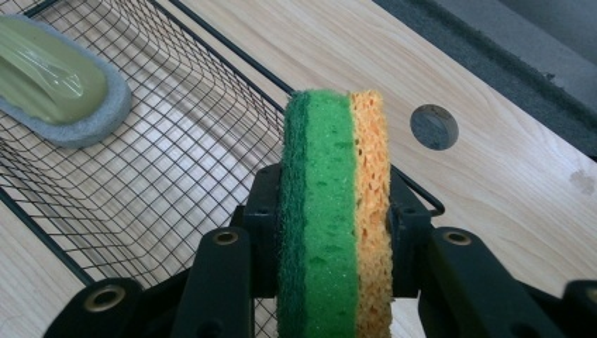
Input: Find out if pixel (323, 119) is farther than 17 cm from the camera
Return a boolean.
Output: false
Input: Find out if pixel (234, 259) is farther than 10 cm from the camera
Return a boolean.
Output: false
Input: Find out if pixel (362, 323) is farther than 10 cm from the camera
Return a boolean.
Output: false
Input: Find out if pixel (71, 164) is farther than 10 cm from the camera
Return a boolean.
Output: true
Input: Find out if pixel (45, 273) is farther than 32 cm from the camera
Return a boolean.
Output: false
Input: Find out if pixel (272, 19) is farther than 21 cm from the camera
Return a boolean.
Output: true
